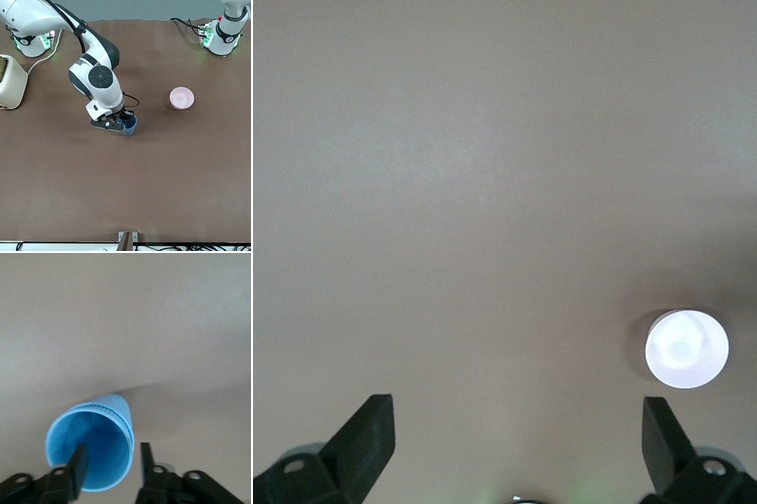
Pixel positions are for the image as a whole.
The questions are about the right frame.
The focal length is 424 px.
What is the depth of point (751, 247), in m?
0.62
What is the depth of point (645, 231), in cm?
62.4
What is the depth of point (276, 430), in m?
0.71
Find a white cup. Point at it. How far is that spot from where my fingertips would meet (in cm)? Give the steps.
Where the fingertips would meet: at (518, 421), depth ~ 16.4 cm
White cup: at (686, 348), depth ~ 64.8 cm
Forward = object depth - fingertip depth = 64.8 - 16.4 = 48.4 cm
Right of the fingertips ~ 22.9 cm
Down from the fingertips ~ 7.0 cm
Straight-line distance = sqrt(forward**2 + right**2 + down**2) = sqrt(48.4**2 + 22.9**2 + 7.0**2) = 54.0 cm
